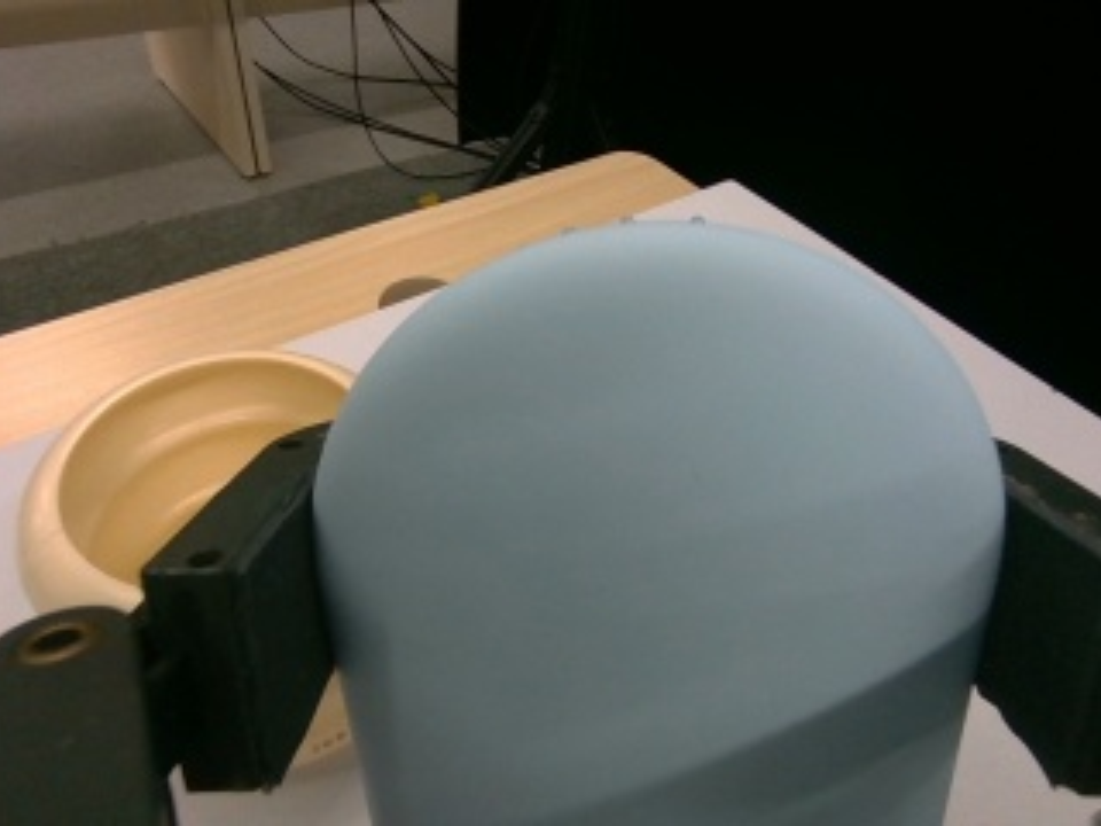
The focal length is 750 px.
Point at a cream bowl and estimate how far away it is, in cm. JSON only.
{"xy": [146, 466], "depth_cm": 22.8}
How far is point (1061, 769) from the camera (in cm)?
7.2
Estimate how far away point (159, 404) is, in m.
0.221
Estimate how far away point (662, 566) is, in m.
0.072
